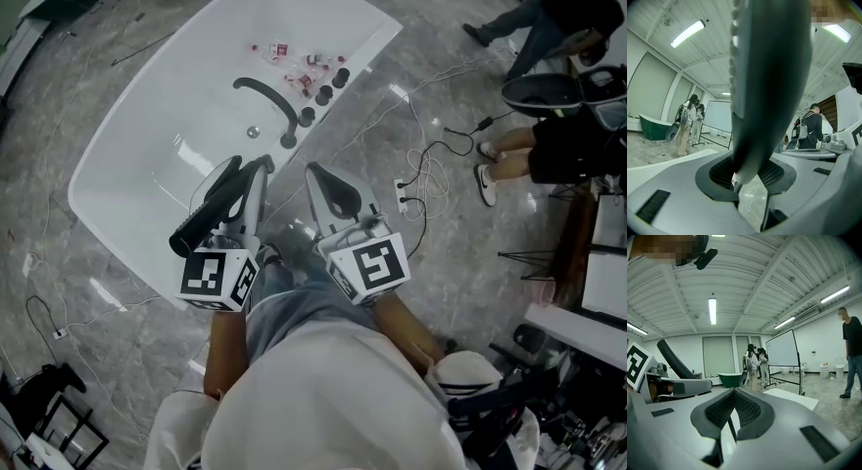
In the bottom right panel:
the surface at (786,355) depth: 2.12 metres
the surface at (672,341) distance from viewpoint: 3.03 metres
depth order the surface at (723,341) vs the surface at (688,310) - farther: The surface at (723,341)
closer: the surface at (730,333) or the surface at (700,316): The surface at (700,316)
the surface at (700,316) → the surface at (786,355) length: 3.71 metres
